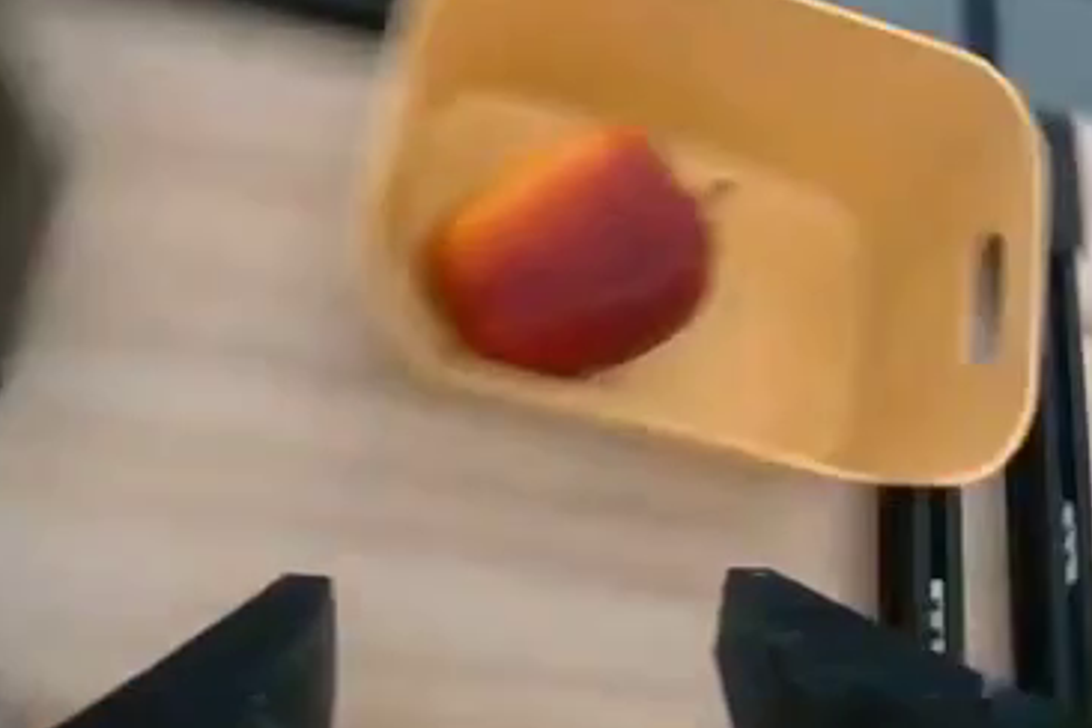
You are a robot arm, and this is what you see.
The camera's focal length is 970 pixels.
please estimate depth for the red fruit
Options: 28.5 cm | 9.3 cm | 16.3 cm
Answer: 28.5 cm
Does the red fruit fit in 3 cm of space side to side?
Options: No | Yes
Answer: No
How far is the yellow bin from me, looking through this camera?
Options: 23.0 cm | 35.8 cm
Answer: 35.8 cm
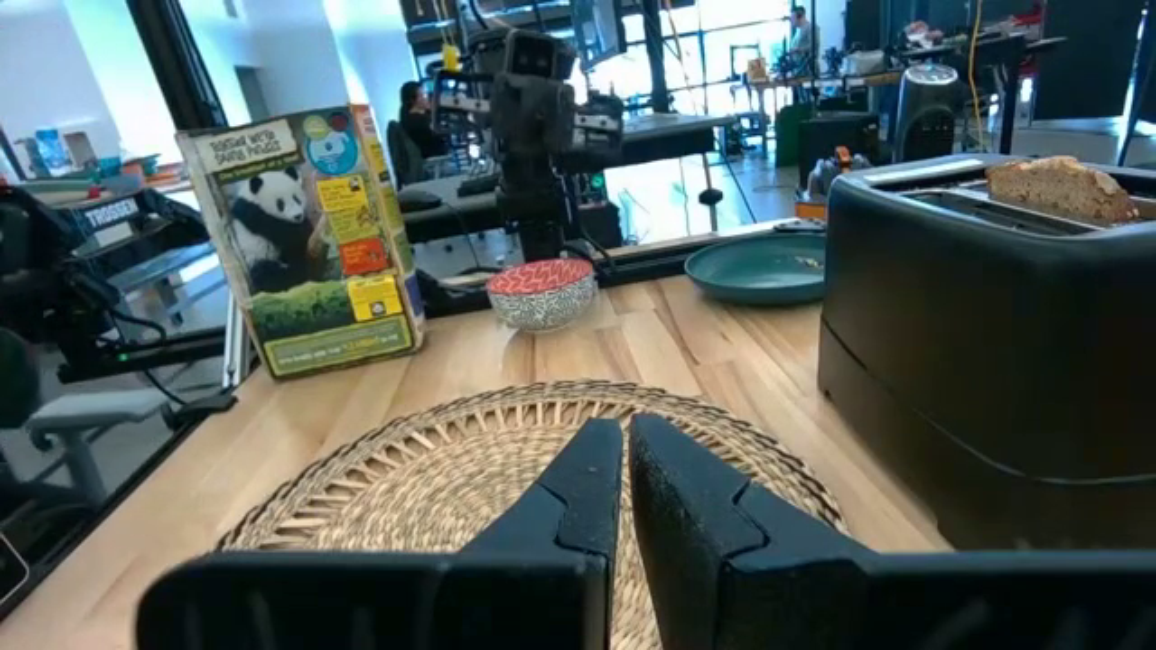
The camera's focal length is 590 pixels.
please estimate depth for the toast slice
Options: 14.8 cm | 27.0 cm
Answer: 27.0 cm
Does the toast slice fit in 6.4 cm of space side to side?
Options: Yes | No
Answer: Yes
